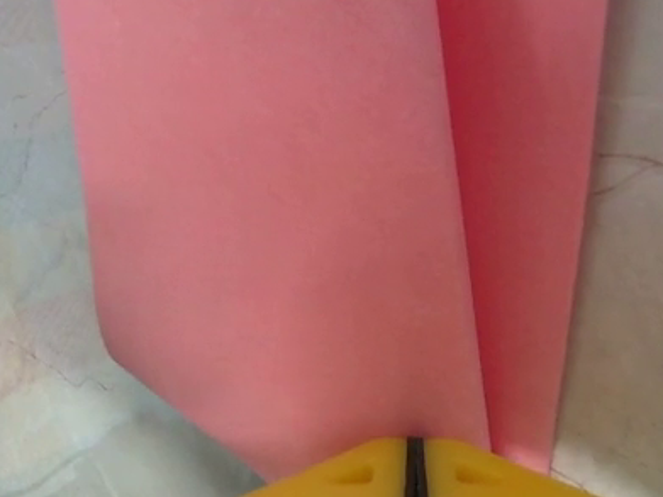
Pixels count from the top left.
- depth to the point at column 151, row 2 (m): 0.126
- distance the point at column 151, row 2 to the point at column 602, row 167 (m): 0.089
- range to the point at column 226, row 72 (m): 0.114
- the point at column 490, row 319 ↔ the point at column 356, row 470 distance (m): 0.029
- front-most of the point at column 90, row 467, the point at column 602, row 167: point at column 602, row 167
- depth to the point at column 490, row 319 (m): 0.094
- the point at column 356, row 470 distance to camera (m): 0.081
